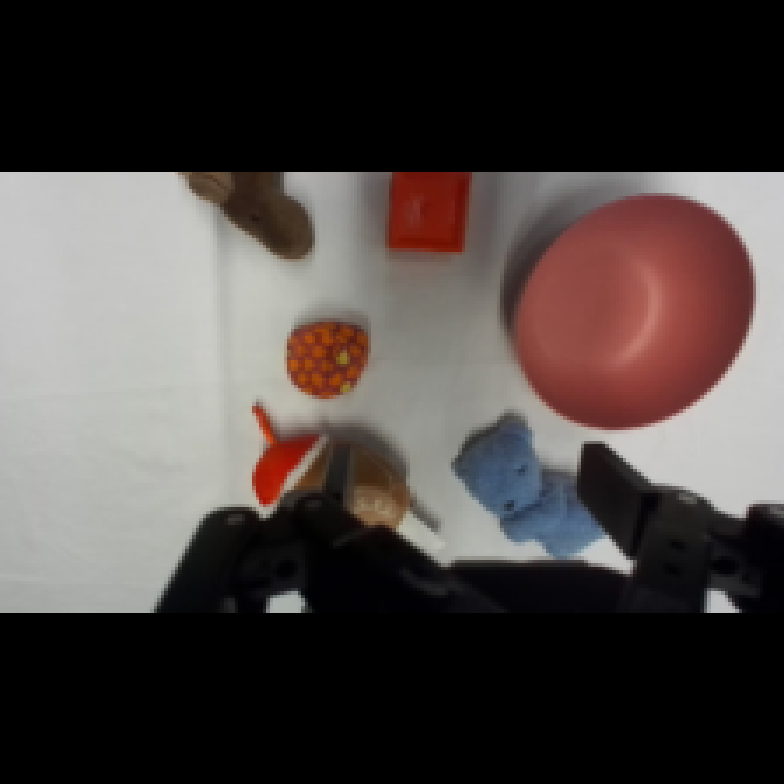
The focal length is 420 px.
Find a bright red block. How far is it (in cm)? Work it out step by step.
Pixel: (428, 211)
Endpoints: (390, 211), (467, 211)
Apparent size = 467 − 390 = 77 px
Physical size ≈ 5.5 cm
Distance from the camera = focal length × physical size ÷ apparent size = 420 × 5.5 ÷ 77 = 30.0 cm
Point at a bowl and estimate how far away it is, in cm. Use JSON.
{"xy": [642, 306], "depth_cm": 36.5}
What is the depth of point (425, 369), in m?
0.39
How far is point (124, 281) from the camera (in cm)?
36.1
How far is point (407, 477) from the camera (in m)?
0.42
